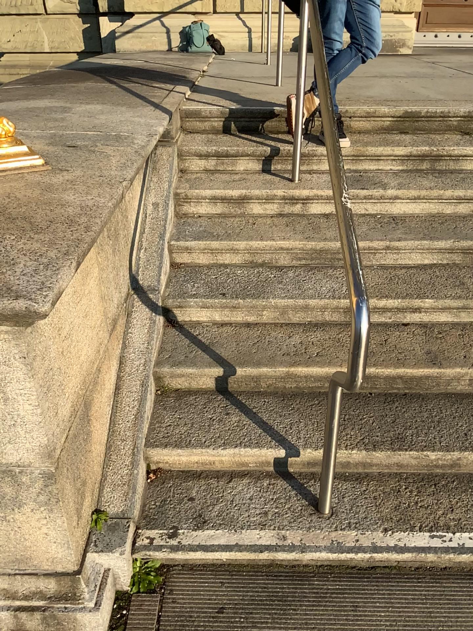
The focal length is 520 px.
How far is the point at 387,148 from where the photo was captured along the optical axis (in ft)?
9.69

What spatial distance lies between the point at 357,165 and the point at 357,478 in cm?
169

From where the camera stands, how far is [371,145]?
299cm

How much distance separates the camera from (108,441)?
1792 millimetres

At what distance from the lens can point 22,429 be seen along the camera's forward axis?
1258 mm

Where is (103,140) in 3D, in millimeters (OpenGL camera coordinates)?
(-516, 657, -2039)

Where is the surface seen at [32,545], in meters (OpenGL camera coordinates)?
(-0.57, -0.66, -1.46)

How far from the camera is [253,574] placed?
5.65 feet

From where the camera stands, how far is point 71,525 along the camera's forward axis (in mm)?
1479

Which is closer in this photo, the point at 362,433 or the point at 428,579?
the point at 428,579

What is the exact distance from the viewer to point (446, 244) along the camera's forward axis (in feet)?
8.04

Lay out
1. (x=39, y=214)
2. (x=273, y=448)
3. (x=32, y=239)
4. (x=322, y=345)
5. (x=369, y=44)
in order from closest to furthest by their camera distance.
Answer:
(x=32, y=239) < (x=39, y=214) < (x=273, y=448) < (x=322, y=345) < (x=369, y=44)

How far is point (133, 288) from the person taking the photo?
81.7 inches

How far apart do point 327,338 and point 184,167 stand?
1265 mm

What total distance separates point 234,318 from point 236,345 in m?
0.12

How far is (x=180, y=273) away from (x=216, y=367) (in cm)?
51

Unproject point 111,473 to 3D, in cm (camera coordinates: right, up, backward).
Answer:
(-42, -55, -174)

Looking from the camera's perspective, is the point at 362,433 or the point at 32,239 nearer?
the point at 32,239

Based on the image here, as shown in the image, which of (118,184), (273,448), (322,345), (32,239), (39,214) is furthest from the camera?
(322,345)

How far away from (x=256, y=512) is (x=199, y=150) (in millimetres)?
2031

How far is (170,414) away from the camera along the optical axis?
1.97 metres

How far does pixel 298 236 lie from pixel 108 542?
62.5 inches

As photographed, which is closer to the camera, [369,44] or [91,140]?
[91,140]
